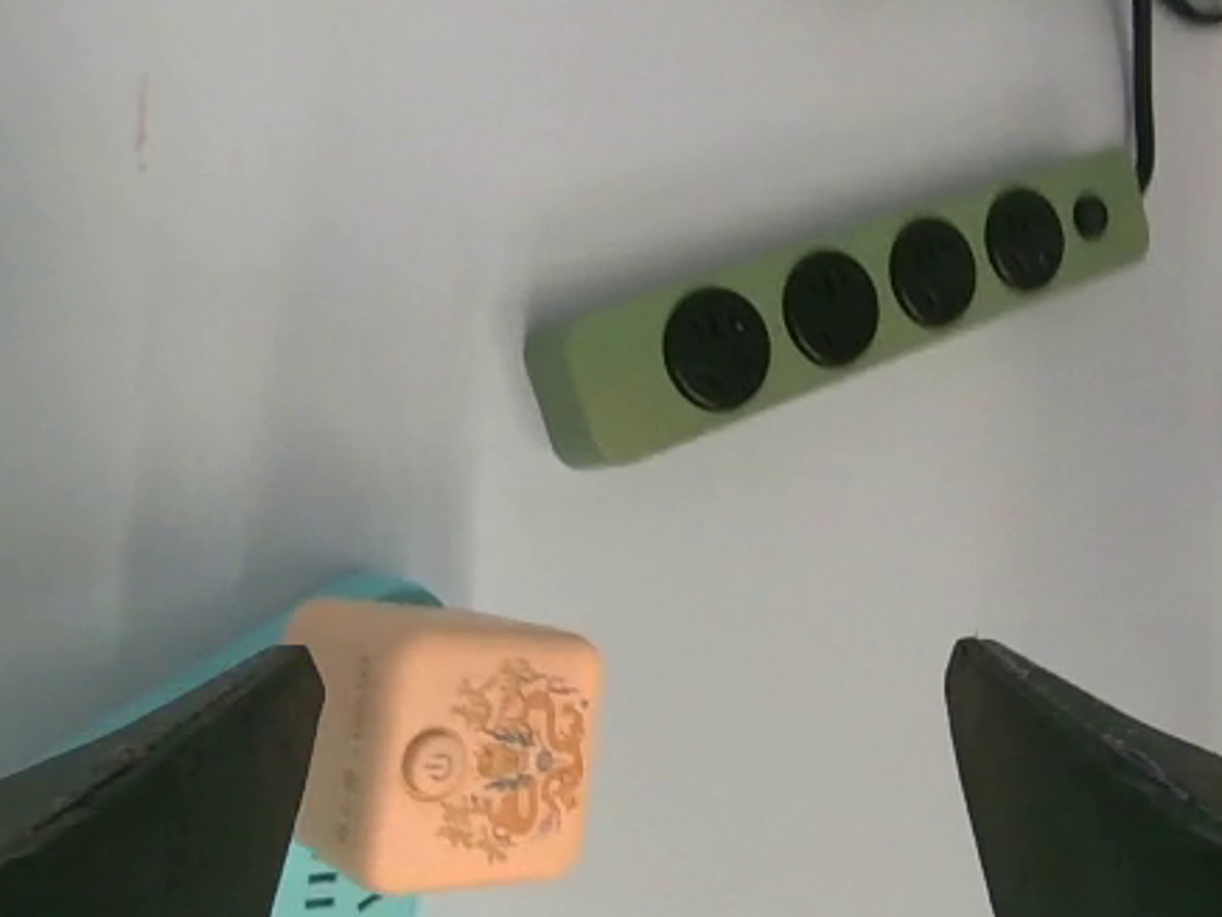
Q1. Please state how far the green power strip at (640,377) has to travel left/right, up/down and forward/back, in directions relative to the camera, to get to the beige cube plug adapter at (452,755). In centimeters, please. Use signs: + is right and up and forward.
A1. (-3.9, -8.8, -9.2)

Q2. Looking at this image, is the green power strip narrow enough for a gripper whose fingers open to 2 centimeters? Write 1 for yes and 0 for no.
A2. 0

